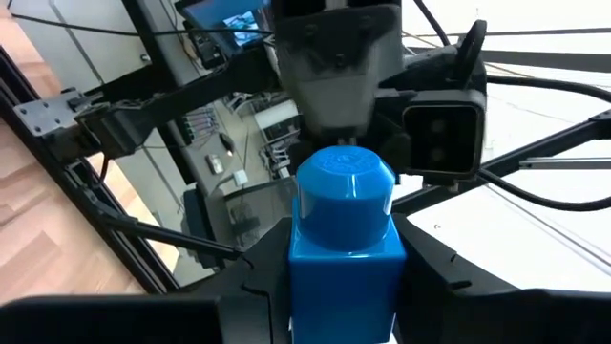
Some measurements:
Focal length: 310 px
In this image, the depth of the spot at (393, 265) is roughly 0.08 m.
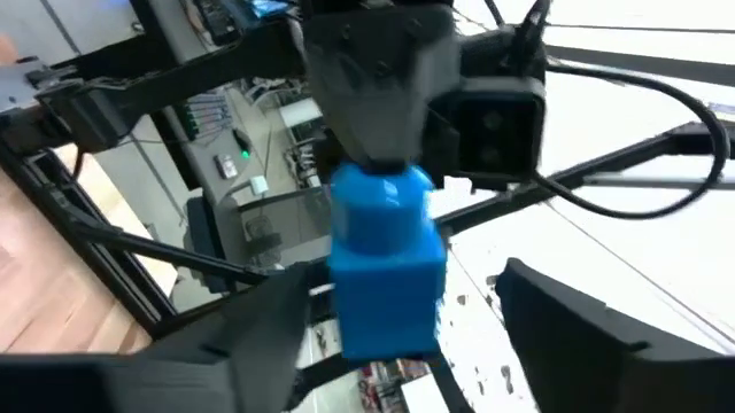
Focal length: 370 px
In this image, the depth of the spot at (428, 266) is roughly 0.09 m.
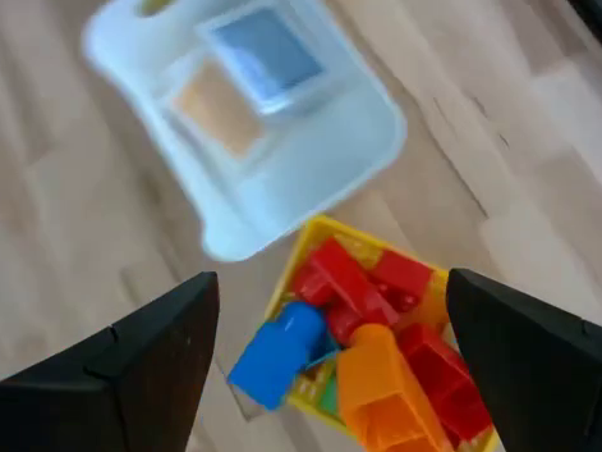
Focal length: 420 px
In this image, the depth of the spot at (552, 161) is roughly 0.29 m.
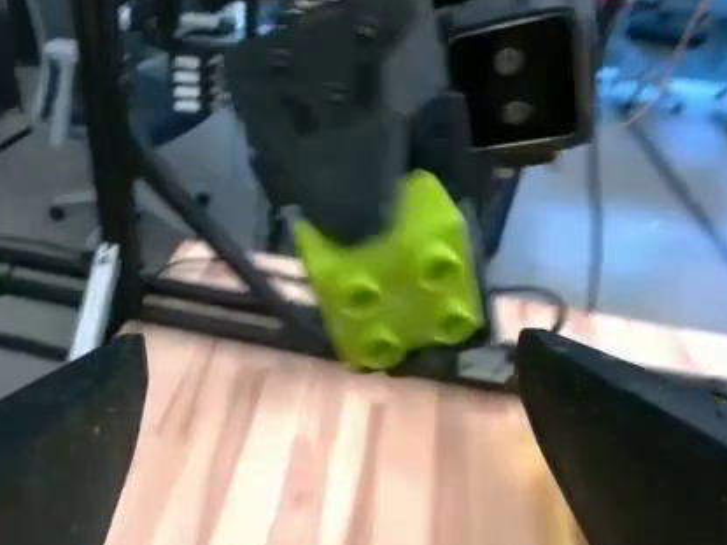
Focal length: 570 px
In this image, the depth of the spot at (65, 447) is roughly 0.07 m.
